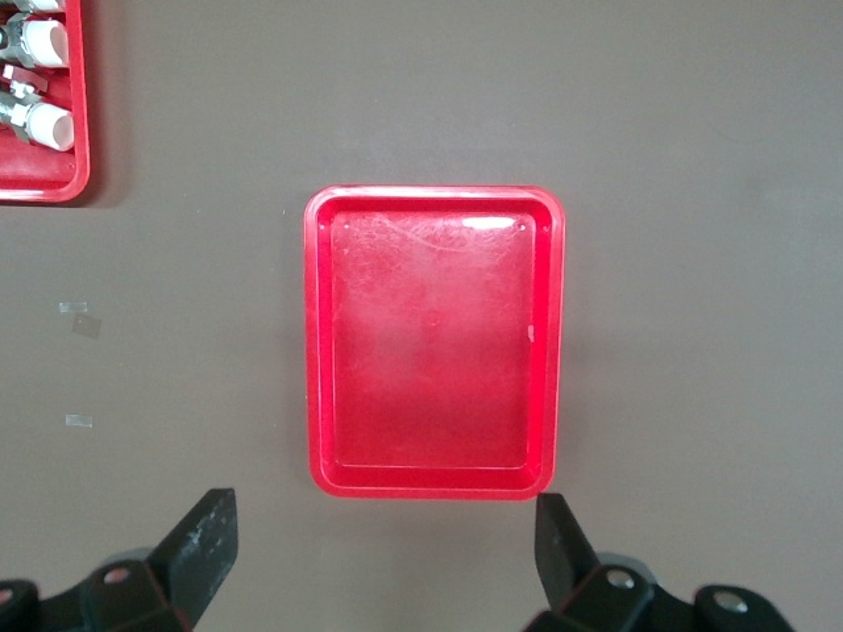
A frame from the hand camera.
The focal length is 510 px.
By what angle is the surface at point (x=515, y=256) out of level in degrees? 0 deg
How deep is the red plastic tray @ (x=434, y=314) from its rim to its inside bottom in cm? 2.6 cm
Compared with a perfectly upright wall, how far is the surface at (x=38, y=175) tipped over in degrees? 89 deg
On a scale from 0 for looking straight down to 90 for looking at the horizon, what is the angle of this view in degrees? 7 deg
